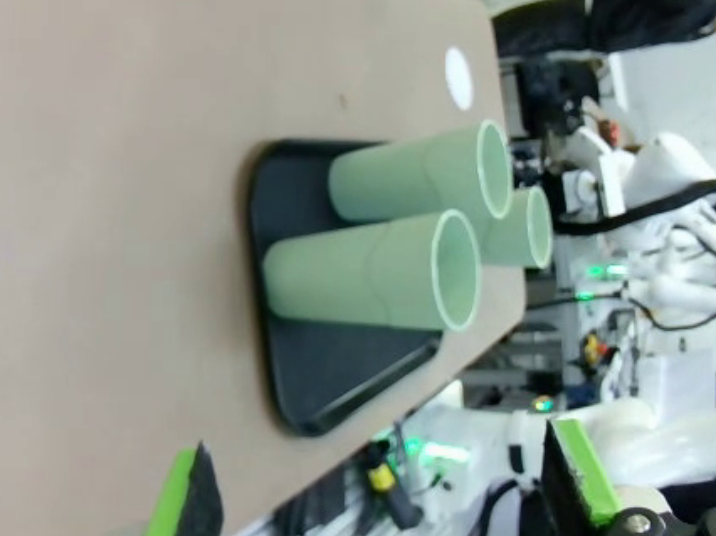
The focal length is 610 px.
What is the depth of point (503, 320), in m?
0.973
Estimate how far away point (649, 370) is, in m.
2.529
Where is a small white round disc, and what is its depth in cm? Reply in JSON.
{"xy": [459, 86], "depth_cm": 96.7}
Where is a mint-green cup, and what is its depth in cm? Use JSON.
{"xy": [402, 273], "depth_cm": 41.3}
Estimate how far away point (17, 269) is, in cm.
33.5
